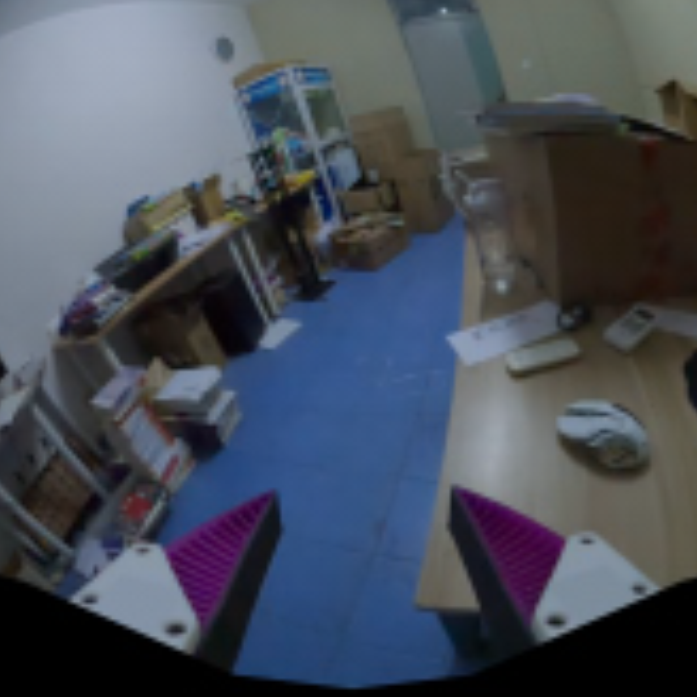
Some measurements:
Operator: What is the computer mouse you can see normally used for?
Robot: Moving a computer's pointer and clicking
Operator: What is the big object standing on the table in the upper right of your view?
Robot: It is a large brown cardboard box.
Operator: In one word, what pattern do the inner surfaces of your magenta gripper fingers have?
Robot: Ridged
Operator: What's the difference between how far the spot at (252, 184) is and how far the point @ (546, 346) is from the camera?
Robot: 96.0 in
Operator: Work out how far the grey mouse @ (601, 431) is from the camera's viewpoint.
Robot: 13.0 in
